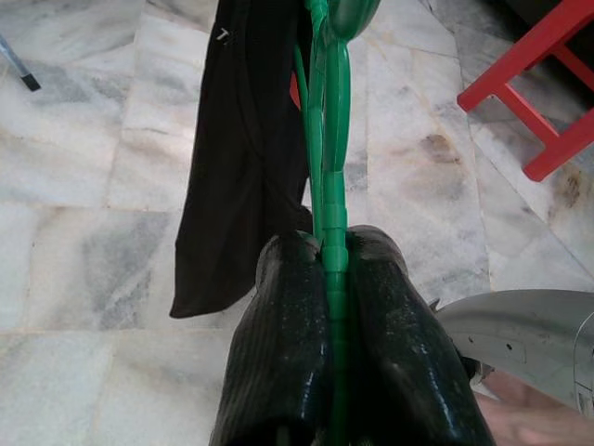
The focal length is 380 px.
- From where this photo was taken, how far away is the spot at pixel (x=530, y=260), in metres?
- About 0.968 metres.
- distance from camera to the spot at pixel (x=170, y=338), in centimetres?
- Approximately 70.9 centimetres.
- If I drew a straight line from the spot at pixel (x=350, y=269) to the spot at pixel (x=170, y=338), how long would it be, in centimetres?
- ~71.4 centimetres
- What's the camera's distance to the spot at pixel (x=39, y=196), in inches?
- Approximately 29.3 inches.
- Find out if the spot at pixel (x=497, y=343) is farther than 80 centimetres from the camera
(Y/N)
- N
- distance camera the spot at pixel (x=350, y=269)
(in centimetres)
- Close to 7.5 centimetres.
